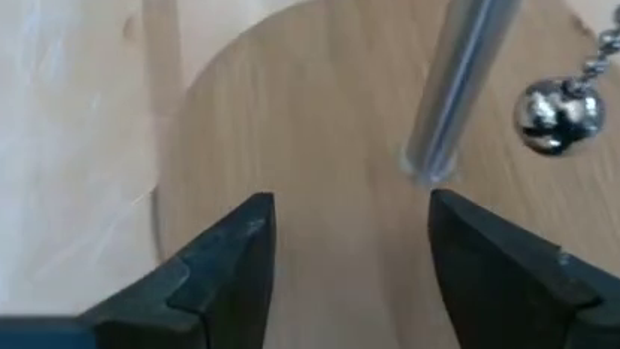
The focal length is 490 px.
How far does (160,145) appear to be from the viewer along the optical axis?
0.553 ft

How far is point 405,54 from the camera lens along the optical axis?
0.587 feet

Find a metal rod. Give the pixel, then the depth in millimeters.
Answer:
[475,21], 87 millimeters

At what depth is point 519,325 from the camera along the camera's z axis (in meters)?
0.070

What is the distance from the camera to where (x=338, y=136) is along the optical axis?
15.7 cm

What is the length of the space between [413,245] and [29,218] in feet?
0.401

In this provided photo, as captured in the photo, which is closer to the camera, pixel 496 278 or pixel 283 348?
pixel 496 278

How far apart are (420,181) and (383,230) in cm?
2.0

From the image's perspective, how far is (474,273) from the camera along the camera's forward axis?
83 millimetres

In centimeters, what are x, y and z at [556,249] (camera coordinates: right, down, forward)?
(3.8, 1.2, 7.5)

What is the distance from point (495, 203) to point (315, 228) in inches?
2.28

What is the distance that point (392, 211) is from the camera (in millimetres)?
143

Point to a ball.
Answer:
(562, 115)

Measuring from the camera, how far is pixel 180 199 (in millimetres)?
151

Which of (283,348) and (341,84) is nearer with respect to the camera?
(283,348)

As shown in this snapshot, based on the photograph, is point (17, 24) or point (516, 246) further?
point (17, 24)

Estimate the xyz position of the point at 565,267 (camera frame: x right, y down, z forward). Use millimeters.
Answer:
(36, 13, 68)

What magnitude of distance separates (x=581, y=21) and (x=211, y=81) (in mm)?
156

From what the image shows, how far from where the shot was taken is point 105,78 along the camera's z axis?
0.186 metres
